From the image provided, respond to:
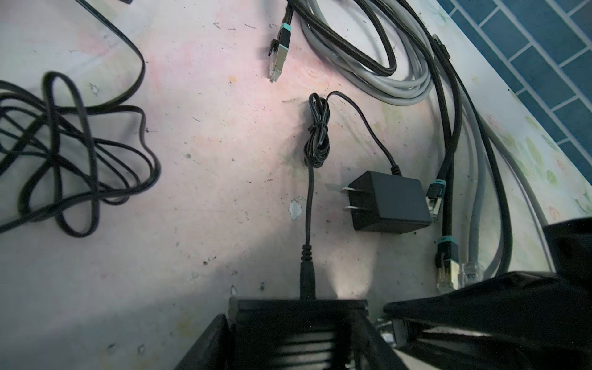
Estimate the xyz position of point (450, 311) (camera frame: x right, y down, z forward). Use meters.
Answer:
(0.080, 0.050, 0.102)

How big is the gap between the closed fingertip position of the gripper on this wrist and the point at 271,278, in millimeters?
29

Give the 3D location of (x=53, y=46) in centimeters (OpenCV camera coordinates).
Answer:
(-13.7, -8.6, 12.2)

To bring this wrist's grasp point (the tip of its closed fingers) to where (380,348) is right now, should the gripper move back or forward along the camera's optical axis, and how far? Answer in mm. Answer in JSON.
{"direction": "back", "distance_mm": 24}

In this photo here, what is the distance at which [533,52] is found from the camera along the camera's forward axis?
40.2cm

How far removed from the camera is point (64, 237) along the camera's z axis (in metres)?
0.09

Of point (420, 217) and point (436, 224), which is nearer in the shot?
point (420, 217)

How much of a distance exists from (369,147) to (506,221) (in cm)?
17.7

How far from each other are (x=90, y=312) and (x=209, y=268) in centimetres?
5.0

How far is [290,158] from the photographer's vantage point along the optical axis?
0.15 m

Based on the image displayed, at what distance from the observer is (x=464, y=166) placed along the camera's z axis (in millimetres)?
241

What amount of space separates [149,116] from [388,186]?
0.16 metres

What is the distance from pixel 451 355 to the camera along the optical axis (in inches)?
3.95

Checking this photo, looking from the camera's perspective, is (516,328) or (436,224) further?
(436,224)

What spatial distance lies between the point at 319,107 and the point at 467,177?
0.20 meters

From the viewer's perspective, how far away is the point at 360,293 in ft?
0.45

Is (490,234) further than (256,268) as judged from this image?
Yes

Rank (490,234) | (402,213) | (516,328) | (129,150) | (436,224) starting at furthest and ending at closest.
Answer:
1. (490,234)
2. (436,224)
3. (402,213)
4. (129,150)
5. (516,328)

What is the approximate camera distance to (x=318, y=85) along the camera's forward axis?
19.5 cm

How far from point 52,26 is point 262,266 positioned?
18.5 centimetres

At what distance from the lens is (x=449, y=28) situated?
1.272 ft

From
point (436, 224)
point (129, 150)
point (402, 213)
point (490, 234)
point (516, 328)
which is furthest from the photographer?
point (490, 234)

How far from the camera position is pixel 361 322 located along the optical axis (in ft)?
0.27

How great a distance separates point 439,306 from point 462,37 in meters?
0.52

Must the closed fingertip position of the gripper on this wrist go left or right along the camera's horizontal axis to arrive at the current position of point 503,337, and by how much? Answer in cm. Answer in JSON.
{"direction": "right", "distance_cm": 9.1}

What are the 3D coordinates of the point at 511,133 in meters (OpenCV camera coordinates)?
(0.347, -0.100, 0.322)

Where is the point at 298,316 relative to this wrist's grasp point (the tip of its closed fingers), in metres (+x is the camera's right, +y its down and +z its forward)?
(0.005, -0.005, -0.005)
